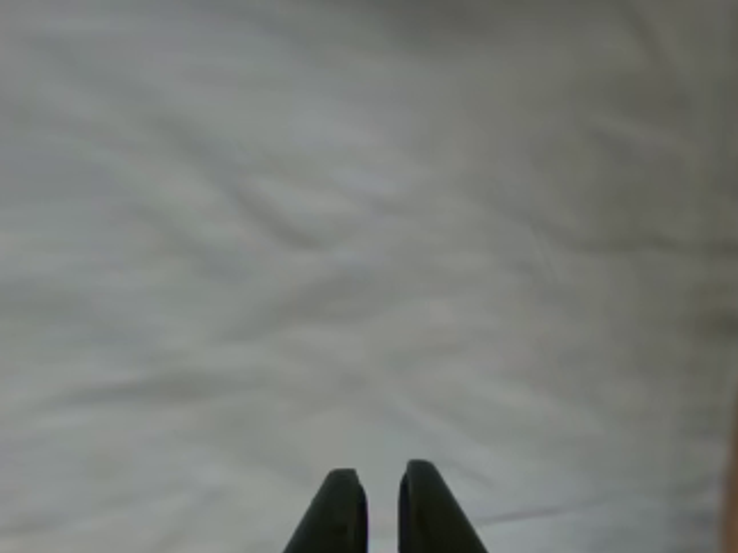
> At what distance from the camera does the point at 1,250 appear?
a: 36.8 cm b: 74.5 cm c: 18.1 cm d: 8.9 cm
c
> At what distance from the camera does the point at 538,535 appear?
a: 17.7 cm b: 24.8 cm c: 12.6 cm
b
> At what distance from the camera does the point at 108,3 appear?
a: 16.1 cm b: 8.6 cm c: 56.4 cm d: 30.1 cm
a
